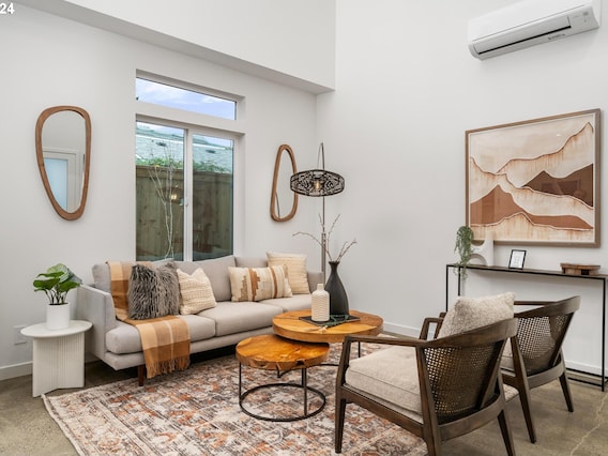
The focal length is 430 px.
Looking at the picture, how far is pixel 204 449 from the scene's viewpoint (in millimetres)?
2312

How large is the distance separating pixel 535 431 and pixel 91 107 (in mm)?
4136

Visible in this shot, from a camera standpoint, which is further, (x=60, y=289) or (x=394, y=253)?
(x=394, y=253)

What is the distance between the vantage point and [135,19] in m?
3.77

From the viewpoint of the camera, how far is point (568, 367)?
142 inches

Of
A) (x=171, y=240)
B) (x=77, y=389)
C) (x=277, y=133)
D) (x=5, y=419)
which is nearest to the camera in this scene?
(x=5, y=419)

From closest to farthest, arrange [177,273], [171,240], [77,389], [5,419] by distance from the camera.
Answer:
1. [5,419]
2. [77,389]
3. [177,273]
4. [171,240]

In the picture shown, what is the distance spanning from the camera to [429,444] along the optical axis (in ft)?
6.02

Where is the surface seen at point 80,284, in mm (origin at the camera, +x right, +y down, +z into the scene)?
(-1731, 436, 3352)

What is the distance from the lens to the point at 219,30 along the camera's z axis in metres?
4.35

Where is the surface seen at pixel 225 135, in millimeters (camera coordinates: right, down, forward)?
(-896, -1055, 4908)

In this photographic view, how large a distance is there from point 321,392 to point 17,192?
2.82 m

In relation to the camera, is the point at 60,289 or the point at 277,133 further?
the point at 277,133

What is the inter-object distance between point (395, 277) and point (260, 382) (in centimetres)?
215

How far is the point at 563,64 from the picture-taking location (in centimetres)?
362

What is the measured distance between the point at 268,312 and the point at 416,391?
213 cm

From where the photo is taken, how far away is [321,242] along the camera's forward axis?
5580mm

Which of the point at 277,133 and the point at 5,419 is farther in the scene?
the point at 277,133

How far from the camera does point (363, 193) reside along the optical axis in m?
5.16

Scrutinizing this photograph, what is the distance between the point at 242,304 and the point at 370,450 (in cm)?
205

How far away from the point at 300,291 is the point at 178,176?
5.81 feet

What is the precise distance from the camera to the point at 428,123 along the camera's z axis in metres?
4.53

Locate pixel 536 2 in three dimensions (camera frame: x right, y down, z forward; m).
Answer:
(1.90, -1.84, 3.49)
